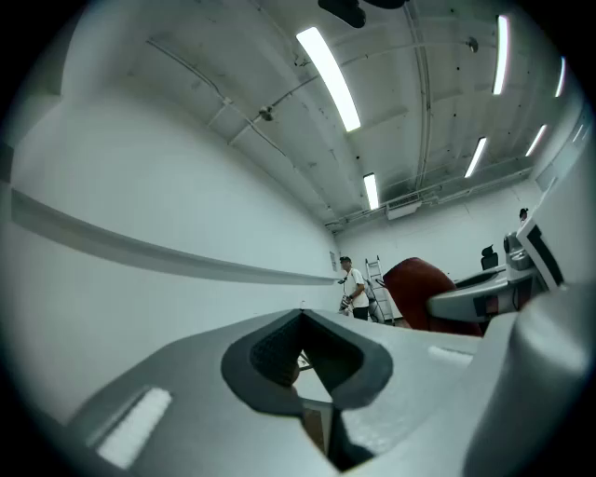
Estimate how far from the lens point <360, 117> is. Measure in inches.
around 65.2 inches

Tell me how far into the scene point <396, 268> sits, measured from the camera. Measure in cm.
around 17.4 centimetres

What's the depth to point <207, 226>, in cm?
around 108.3 centimetres

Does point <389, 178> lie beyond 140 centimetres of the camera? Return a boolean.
true

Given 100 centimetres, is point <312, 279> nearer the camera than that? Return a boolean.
false

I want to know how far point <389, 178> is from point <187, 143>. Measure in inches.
around 149.0 inches

